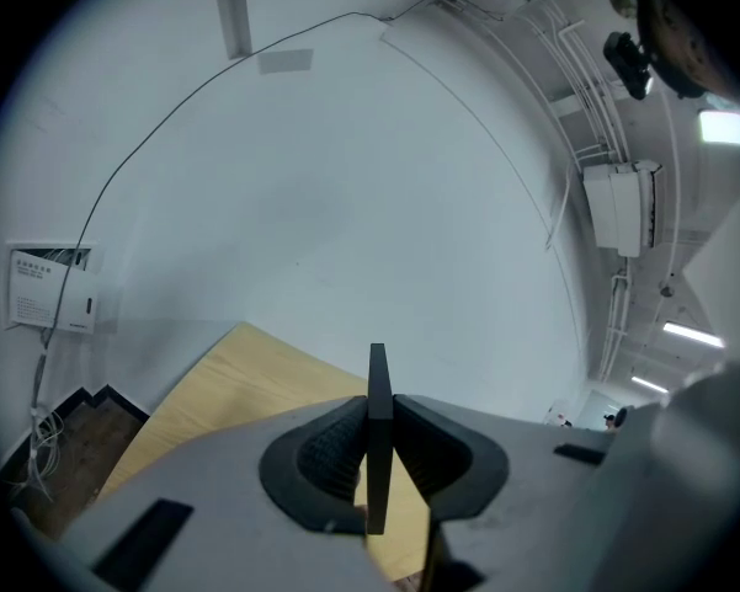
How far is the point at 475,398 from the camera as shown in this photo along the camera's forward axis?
964mm

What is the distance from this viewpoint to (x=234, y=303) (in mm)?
508

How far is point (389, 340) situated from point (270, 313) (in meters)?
0.434

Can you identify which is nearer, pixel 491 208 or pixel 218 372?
pixel 218 372

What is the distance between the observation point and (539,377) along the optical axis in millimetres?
1320

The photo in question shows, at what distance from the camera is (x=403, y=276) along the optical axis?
67.6 cm

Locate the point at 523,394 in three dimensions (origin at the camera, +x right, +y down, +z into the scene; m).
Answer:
(1.378, 0.881, 1.244)

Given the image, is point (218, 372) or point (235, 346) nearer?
point (218, 372)

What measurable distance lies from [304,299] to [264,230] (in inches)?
9.77

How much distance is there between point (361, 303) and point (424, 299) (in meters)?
0.259

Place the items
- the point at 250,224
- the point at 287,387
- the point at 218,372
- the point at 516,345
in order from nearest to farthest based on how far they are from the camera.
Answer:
the point at 218,372 → the point at 287,387 → the point at 250,224 → the point at 516,345

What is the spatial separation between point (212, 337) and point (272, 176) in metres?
0.545

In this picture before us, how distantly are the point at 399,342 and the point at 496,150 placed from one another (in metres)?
1.151

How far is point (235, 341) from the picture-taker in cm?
40.1

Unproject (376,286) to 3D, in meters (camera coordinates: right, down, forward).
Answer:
(0.021, -0.035, 0.648)

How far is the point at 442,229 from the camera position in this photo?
27.60 inches

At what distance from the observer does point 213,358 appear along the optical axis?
0.300m

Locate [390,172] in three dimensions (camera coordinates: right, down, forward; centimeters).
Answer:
(7.3, -44.6, 60.1)

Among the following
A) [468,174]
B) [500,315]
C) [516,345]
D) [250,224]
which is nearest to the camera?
[250,224]

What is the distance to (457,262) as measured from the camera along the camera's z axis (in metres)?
0.749

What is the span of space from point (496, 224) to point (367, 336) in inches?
33.26

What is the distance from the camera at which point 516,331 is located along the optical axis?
997 millimetres

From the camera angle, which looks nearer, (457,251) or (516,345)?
(457,251)
